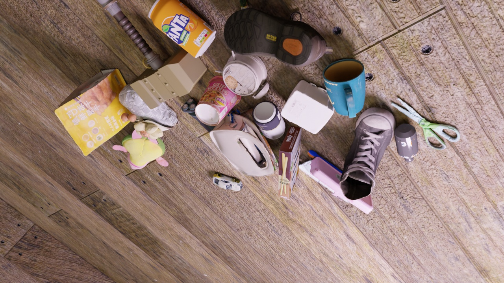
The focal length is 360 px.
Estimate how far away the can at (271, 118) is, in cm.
91.7
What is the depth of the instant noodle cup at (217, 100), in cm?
93.2
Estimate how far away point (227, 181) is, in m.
1.205
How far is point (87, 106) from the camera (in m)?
1.009
